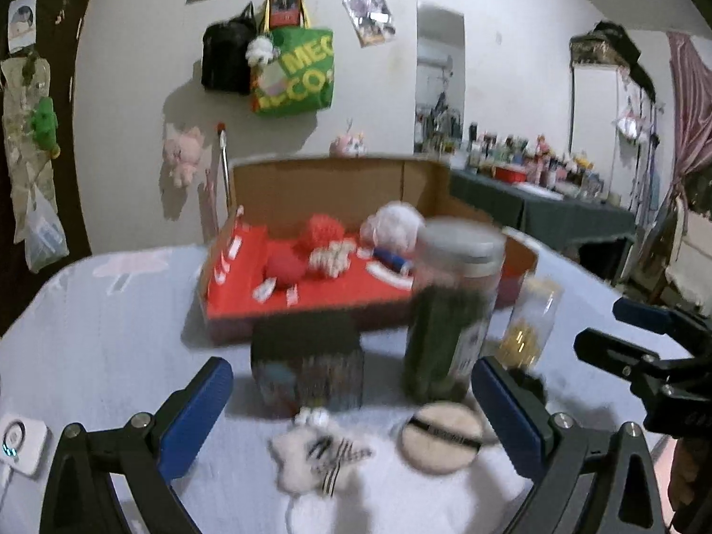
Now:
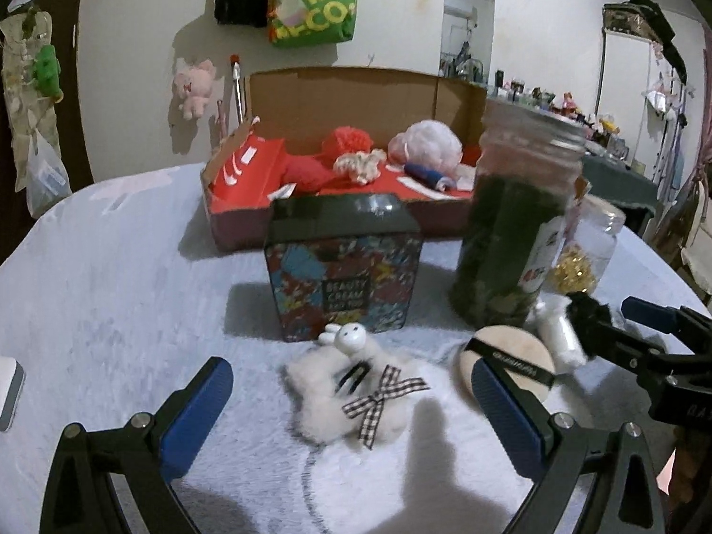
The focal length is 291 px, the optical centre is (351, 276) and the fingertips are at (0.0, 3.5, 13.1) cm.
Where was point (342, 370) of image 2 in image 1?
[311, 443]
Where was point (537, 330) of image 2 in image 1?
[472, 404]
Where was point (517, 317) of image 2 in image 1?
[456, 393]
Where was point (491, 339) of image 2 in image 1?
[430, 415]
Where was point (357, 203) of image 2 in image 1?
[317, 325]
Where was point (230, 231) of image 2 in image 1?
[223, 331]
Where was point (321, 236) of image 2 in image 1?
[290, 356]
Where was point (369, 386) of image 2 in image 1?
[330, 454]
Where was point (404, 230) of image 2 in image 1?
[350, 350]
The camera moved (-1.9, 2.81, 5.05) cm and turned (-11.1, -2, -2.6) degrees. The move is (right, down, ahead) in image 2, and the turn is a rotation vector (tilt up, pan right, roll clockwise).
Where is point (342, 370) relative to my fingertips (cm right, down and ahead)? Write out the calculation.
Same point in image 1: (311, 443)
Lens distortion: too large to triangulate
Depth by eye ≈ 12.6 cm
Right of the camera = (x − centre x) × depth ÷ focal length = (342 − 351) × 12.6 ÷ 291 = -0.4 cm
Down from the camera = (y − centre y) × depth ÷ focal length = (370 − 276) × 12.6 ÷ 291 = 4.1 cm
From the fingertips = (right, down, depth) − fingertips = (-0.4, 4.1, 12.6) − (0.0, 3.5, 13.1) = (-0.4, 0.6, -0.5) cm
Would closing now pinch that exact spot? yes
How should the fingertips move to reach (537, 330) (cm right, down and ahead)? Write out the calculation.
Same point in image 1: (472, 404)
Lens distortion: too large to triangulate
Depth by eye ≈ 14.4 cm
Right of the camera ≈ 10.9 cm
Down from the camera ≈ 3.2 cm
From the fingertips = (right, down, depth) − fingertips = (10.9, 3.2, 14.4) − (0.0, 3.5, 13.1) = (10.9, -0.3, 1.3) cm
Would closing now pinch that exact spot? no
